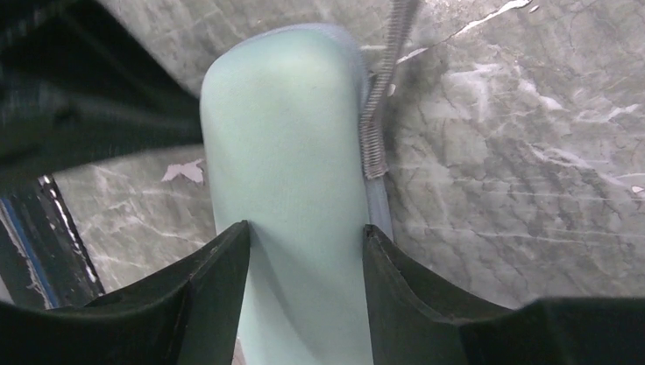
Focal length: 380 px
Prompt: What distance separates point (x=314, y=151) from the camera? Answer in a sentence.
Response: That's 14.0 centimeters.

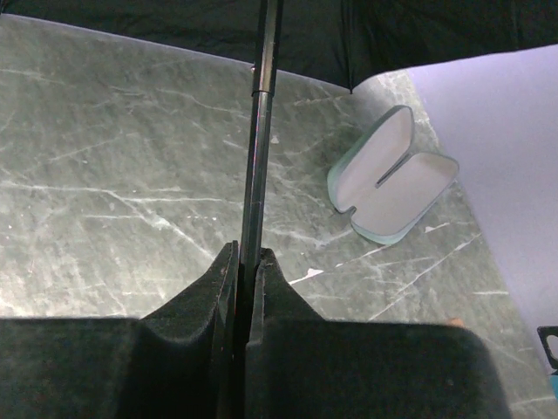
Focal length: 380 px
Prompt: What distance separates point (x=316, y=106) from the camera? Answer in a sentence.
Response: That's 53.9 centimeters.

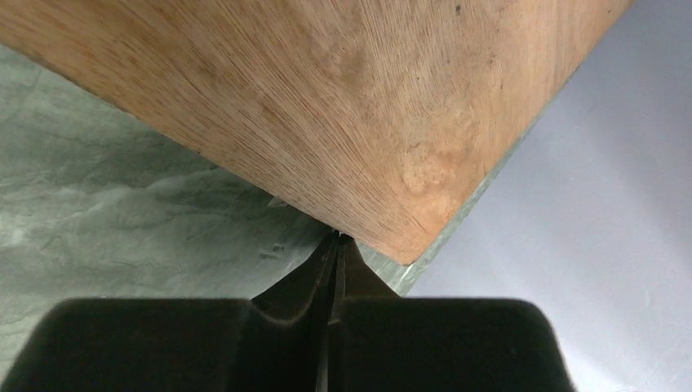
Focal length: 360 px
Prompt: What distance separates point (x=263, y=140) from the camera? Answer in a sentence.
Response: That's 8.4 centimeters.

